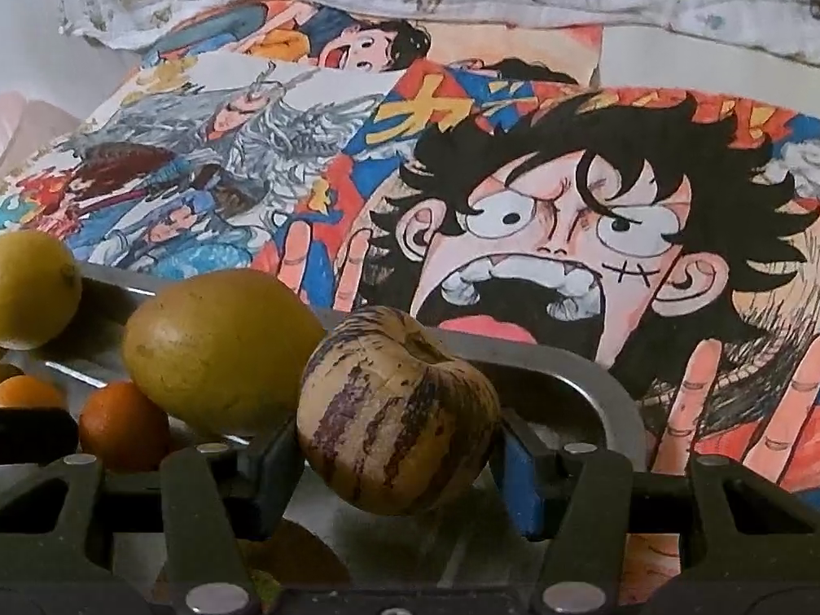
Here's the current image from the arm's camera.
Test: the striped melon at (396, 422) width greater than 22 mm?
yep
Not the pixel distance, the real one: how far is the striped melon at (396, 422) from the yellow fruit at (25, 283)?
20.2 cm
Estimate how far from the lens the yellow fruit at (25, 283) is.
23.2 cm
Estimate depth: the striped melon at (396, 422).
11.5 cm
